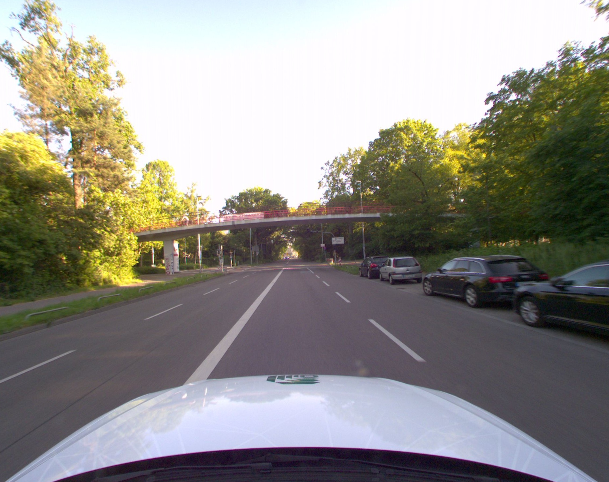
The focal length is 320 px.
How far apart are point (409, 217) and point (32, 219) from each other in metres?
24.1

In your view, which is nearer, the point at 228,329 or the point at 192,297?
the point at 228,329

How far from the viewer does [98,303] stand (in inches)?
452

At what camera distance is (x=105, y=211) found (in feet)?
69.8

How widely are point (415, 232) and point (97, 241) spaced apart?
23.1 metres

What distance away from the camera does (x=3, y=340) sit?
7.20m

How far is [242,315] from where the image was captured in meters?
8.21

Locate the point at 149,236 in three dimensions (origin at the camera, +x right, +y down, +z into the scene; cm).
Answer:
(-1729, -50, 3415)

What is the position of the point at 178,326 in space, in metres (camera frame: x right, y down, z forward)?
(-2.97, 1.99, 7.19)

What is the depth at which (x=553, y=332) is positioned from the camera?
251 inches

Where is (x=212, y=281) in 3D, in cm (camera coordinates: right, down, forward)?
(-705, 310, 2367)

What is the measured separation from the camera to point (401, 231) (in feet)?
83.8

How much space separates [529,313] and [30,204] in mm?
19642

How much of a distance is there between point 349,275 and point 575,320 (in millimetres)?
18758

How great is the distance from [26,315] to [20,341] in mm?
2937

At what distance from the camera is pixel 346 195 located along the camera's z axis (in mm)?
73998

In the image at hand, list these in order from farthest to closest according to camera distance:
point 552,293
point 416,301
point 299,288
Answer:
point 299,288
point 416,301
point 552,293

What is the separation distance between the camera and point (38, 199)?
16880mm

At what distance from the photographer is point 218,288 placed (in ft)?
56.3

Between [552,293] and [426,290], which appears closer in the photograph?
[552,293]

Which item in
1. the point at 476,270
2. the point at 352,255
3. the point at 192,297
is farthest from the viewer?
the point at 352,255

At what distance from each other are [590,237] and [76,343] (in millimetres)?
16848
